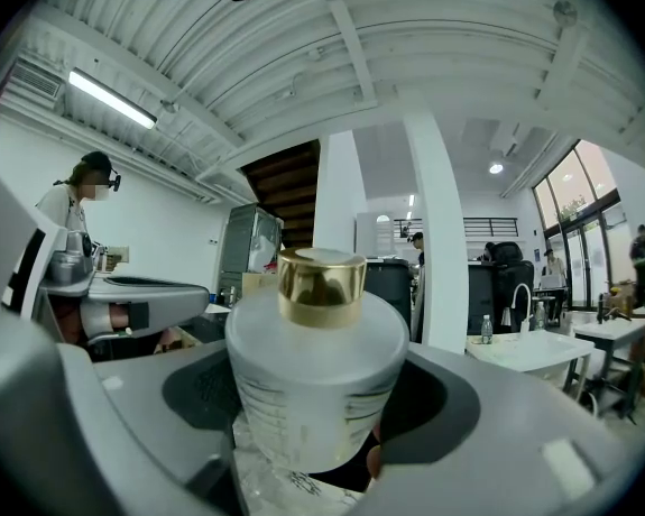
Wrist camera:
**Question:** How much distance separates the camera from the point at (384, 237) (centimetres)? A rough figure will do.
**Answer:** 221 cm

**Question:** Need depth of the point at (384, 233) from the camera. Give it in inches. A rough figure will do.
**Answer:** 87 in

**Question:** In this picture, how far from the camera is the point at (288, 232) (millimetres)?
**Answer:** 3018 mm

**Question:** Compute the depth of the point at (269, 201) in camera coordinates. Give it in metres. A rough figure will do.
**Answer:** 2.57 m

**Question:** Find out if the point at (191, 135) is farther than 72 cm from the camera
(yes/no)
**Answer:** Yes

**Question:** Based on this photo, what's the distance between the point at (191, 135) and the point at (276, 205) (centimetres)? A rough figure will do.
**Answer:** 162 cm

